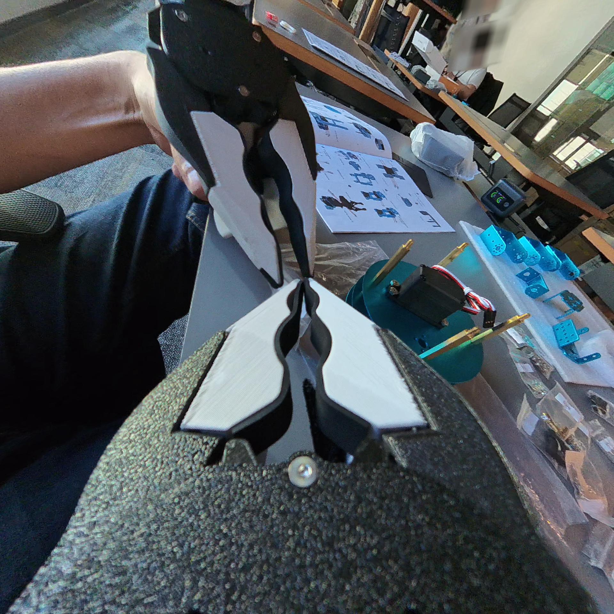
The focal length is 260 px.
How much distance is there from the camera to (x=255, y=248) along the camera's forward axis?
0.490ft

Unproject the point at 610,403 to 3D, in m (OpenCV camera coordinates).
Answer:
(0.385, 0.122, 0.326)

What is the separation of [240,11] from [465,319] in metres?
0.28

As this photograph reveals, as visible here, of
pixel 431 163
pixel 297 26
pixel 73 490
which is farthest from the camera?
pixel 297 26

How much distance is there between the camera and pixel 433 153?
613mm

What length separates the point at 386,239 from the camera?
35.1 centimetres

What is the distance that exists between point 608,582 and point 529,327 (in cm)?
26.1

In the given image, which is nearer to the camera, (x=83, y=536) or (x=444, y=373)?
(x=83, y=536)

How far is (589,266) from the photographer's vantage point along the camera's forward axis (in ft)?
10.29

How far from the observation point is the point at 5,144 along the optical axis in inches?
7.31

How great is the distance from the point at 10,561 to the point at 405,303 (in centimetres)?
32.9

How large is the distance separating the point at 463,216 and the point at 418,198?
12.0 cm

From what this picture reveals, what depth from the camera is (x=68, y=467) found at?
224mm

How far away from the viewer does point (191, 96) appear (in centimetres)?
13.6

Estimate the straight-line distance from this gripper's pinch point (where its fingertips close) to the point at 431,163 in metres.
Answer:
0.65

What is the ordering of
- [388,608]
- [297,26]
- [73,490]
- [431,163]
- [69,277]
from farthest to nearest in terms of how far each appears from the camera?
[297,26]
[431,163]
[69,277]
[73,490]
[388,608]

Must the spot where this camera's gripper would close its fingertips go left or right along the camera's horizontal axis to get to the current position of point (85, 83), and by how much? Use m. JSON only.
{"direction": "left", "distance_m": 0.156}

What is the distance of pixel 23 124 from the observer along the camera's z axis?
0.18 m

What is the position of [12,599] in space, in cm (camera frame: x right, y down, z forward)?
(-18.6, 18.5, 16.3)

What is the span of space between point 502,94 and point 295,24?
5.47 m

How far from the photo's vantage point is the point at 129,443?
0.06 meters

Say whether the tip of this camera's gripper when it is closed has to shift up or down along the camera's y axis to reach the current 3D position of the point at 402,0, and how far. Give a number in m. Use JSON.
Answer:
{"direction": "up", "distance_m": 3.503}

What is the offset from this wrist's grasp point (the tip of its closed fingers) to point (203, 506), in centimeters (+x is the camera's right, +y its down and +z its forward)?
(-1.8, 5.1, -10.6)

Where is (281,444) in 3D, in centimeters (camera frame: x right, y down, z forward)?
(-1.5, 8.4, 15.8)

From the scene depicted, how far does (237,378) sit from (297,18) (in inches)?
64.50

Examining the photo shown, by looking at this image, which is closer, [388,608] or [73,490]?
[388,608]

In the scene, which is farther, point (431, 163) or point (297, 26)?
point (297, 26)
